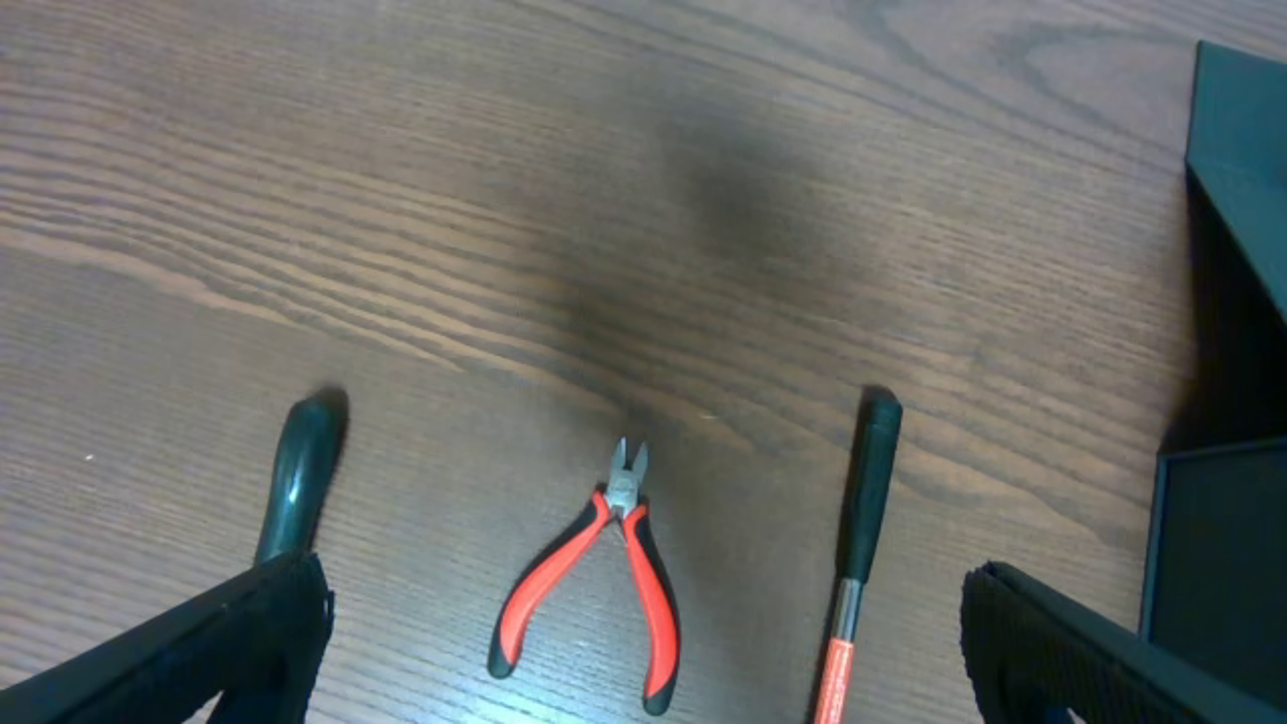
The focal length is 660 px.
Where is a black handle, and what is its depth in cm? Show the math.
Pixel: (314, 425)
Edge pixels: (274, 471), (328, 484)
Span in pixels = √((328 - 274)² + (484 - 471)²) = 56 px
Real span ≈ 2.1 cm
Depth = focal length × real span / span in pixels = 660 × 2.1 / 56 = 24.8 cm
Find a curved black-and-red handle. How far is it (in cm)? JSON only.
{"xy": [556, 560], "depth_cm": 26.9}
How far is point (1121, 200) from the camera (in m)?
0.337
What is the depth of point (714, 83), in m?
0.341
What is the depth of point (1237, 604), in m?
0.247
